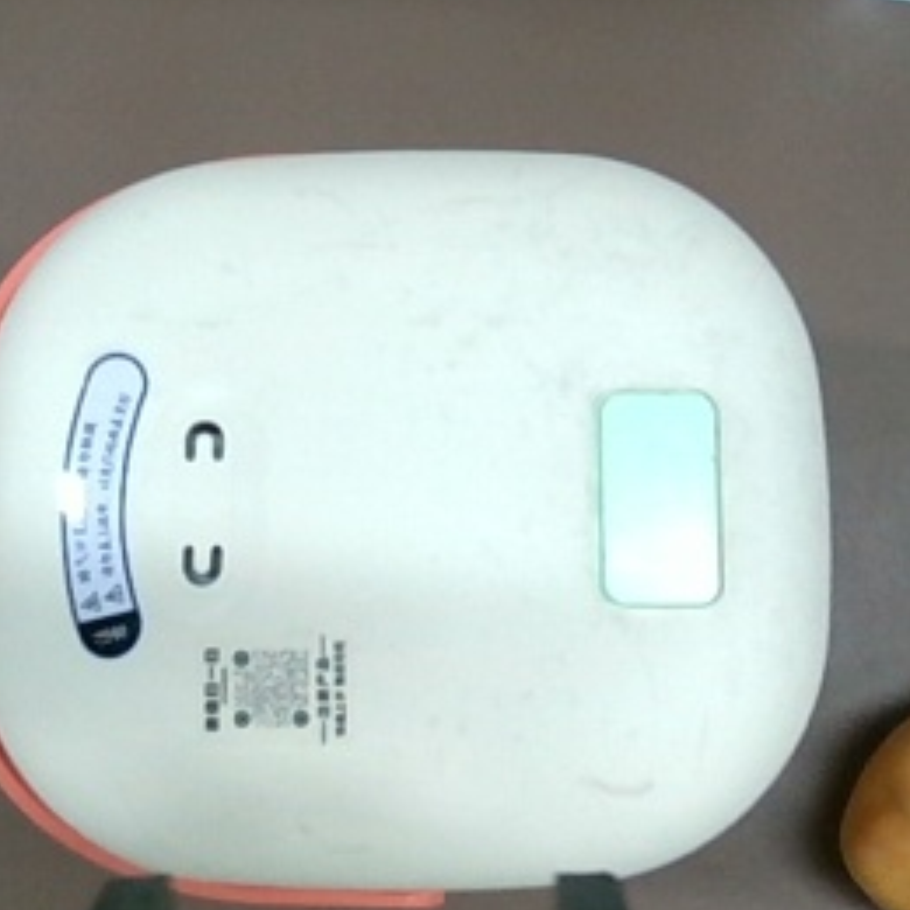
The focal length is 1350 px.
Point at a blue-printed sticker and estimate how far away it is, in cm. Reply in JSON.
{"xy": [103, 502], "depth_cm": 29.0}
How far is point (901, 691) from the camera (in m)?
0.456
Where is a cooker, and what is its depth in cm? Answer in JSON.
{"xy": [397, 533], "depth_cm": 28.6}
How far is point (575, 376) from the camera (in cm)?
28.7
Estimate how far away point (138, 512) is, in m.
0.290
